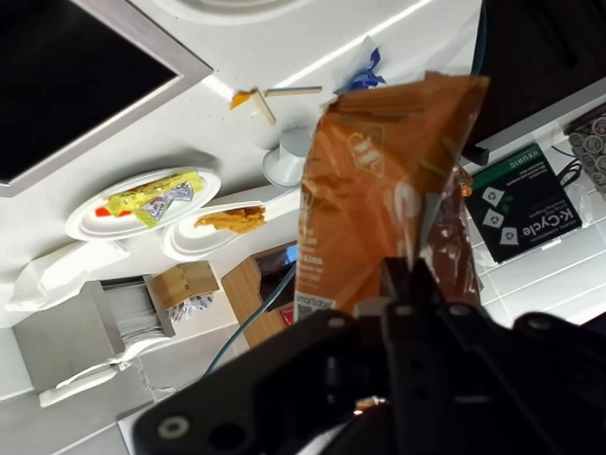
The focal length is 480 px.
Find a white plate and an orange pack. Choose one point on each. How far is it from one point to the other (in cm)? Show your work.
White plate: at (89, 228), depth ≈ 46.6 cm
Orange pack: at (393, 130), depth ≈ 15.9 cm
Offset in the image plane ≈ 24.4 cm
Depth offset = 46.6 − 15.9 = 30.7 cm
Total distance = √(offset in the image plane² + depth offset²) = √(24.4² + 30.7²) = 39.2 cm
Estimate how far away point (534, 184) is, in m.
1.334
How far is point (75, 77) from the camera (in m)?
0.276
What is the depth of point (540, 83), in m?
1.140
